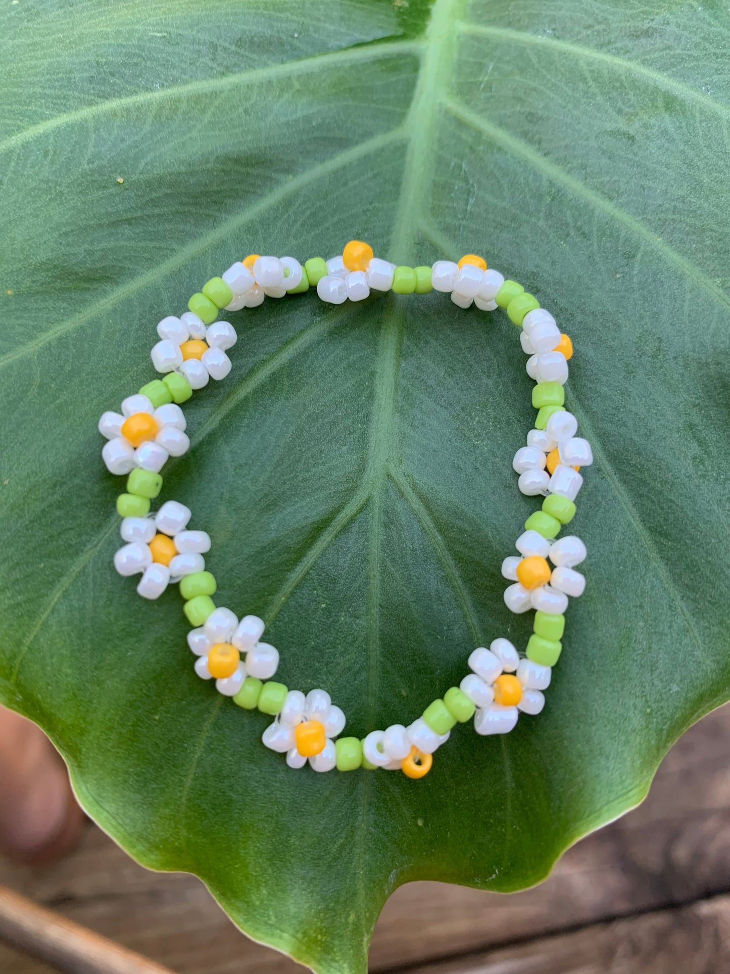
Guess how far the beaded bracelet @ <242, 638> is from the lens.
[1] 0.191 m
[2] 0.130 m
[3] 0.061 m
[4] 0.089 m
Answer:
2
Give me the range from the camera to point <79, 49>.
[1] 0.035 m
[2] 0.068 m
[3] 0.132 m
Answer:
3
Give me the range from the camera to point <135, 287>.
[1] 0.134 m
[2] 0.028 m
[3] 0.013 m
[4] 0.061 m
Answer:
1
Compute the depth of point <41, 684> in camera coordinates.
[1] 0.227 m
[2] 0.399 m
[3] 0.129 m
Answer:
3
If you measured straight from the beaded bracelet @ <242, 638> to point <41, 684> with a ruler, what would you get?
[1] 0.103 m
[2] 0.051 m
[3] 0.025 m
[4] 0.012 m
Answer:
3
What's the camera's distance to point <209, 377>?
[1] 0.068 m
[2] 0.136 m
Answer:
2
